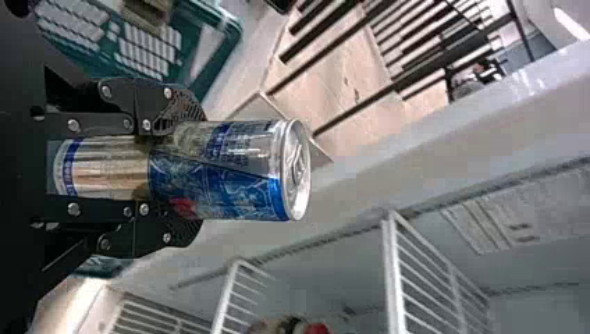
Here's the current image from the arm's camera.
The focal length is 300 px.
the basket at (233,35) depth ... 24.6 cm
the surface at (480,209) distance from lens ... 34.3 cm
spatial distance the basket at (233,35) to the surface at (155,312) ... 79.5 cm
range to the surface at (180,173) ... 14.8 cm
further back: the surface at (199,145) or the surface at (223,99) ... The surface at (223,99)
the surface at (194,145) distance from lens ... 15.0 cm
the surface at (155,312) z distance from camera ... 78.2 cm
